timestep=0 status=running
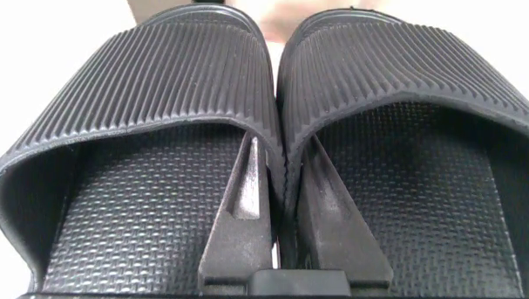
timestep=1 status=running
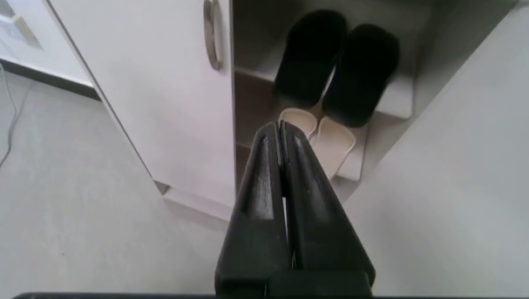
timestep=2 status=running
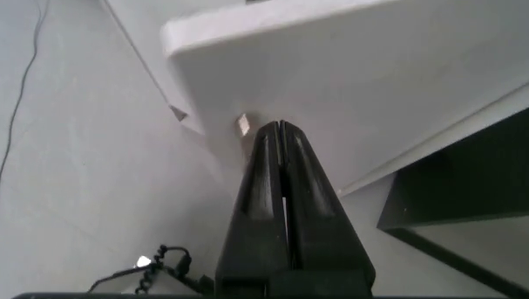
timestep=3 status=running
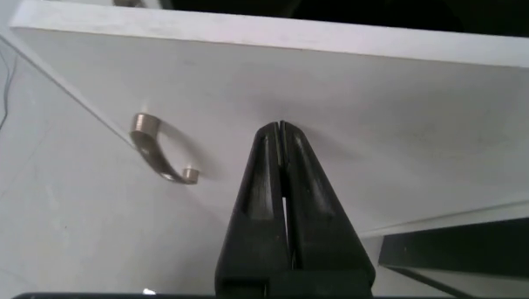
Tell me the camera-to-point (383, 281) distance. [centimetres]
89.5 centimeters

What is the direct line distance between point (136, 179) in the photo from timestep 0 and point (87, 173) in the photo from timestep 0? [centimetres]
2.6 centimeters

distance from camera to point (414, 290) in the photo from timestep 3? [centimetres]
87.9 centimeters

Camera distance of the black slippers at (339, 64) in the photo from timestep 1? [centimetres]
49.6 centimeters

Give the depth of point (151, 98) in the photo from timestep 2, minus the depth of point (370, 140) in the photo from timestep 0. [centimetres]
86.1 centimeters

